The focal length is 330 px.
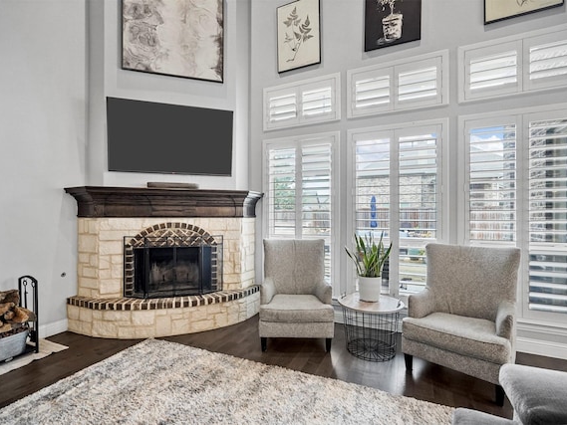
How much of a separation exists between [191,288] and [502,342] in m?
3.13

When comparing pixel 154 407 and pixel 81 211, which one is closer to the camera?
pixel 154 407

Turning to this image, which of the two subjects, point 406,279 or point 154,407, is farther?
point 406,279

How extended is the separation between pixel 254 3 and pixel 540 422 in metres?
5.14

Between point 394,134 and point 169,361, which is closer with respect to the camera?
point 169,361

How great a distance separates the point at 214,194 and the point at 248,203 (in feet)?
1.66

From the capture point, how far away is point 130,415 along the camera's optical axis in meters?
2.11

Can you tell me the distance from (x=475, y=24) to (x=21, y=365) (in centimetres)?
533

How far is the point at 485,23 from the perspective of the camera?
3270mm

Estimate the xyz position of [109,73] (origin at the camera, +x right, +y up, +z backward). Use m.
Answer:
(-1.99, 1.59, -3.67)

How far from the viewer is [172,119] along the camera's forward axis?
12.8 ft

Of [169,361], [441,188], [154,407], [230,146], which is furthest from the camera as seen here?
[230,146]

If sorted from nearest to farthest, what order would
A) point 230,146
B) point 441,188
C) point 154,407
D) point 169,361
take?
1. point 154,407
2. point 169,361
3. point 441,188
4. point 230,146

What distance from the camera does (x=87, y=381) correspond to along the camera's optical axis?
8.24 ft

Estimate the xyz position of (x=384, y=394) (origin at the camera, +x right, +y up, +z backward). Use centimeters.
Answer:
(73, -133, -240)

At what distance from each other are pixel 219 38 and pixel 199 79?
64 cm

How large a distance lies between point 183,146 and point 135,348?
2.29m

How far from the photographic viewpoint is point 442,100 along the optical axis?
11.3 feet

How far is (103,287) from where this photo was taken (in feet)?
11.7

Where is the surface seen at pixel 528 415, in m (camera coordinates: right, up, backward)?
(0.82, -0.68, -1.11)

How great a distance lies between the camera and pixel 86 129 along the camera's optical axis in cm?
375

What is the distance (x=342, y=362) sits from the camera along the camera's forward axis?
2929 millimetres

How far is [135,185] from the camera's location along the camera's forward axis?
149 inches
